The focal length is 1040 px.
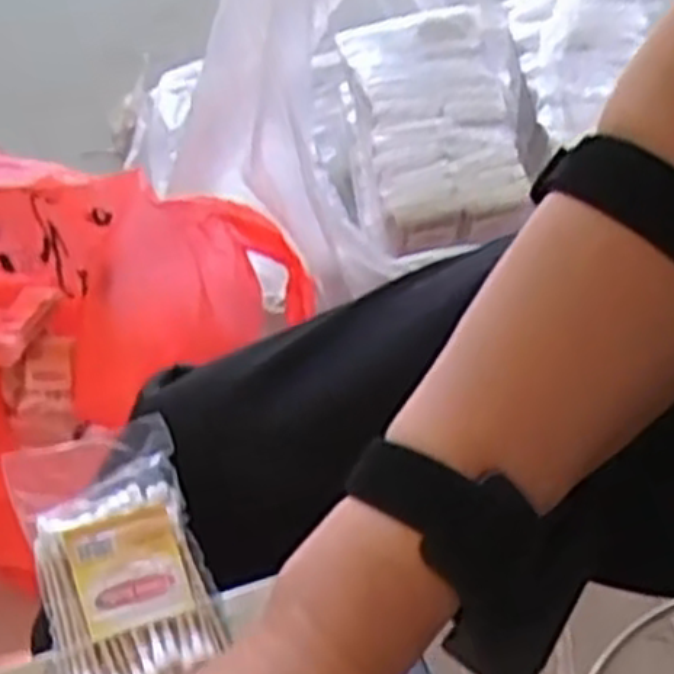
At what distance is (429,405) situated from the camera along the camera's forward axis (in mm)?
328

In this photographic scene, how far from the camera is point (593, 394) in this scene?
316mm

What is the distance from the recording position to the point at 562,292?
1.021ft

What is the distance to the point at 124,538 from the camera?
0.38m

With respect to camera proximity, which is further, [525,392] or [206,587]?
[206,587]

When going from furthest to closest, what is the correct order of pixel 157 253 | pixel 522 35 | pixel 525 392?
pixel 522 35 > pixel 157 253 > pixel 525 392

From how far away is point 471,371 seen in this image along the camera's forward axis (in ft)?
1.04

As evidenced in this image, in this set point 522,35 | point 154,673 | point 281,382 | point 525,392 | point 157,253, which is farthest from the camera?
point 522,35

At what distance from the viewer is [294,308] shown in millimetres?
773

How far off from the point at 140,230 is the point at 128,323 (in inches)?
2.99

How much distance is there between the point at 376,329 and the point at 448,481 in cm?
10.7

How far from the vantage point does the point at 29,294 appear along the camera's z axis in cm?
92.5

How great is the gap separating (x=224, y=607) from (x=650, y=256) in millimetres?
196

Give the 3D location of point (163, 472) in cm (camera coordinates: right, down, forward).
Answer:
(-6.7, 5.3, 39.6)

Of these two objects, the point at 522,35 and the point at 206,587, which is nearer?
the point at 206,587

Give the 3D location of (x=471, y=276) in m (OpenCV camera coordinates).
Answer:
(0.053, -0.022, 0.417)

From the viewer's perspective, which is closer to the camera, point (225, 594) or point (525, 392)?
point (525, 392)

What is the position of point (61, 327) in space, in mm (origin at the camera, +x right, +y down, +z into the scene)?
(-246, -6, 941)

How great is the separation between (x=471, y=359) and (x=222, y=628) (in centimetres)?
13.8

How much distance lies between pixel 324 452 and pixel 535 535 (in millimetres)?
92

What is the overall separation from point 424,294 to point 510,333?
4.16 inches

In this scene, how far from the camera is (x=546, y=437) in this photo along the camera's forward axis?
1.040ft

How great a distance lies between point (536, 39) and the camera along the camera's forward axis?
906 mm
